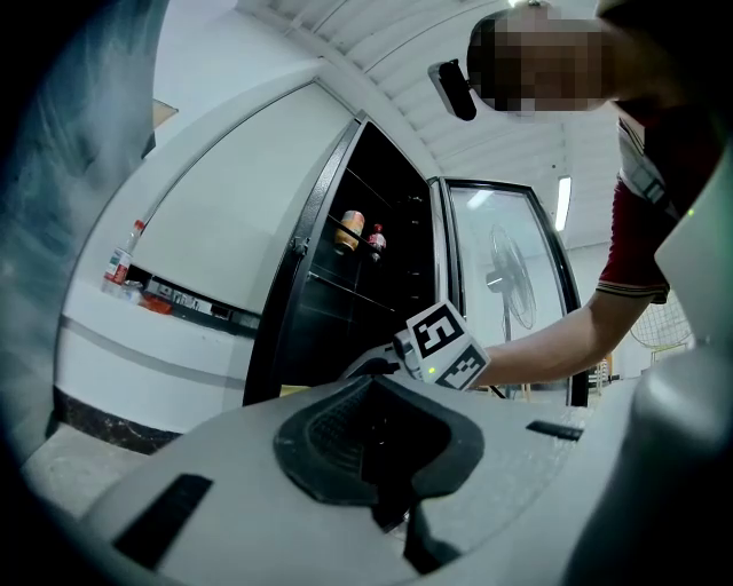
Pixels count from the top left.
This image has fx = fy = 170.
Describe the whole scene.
A person in a dark red short-sleeved shirt, with their face blurred out, reaches toward an open black cabinet holding a couple of items on a shelf. The cabinet's glass door is swung open, and the room has white walls and a ceiling with strip lights. Part of a pale device with a dark opening fills the foreground.
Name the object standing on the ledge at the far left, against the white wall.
A clear plastic bottle with a red and white label
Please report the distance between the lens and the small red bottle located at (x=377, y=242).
about 522 mm
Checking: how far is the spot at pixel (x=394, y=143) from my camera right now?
about 463 mm
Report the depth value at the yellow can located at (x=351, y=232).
about 380 mm
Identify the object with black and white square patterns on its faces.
A white block with printed visual markers
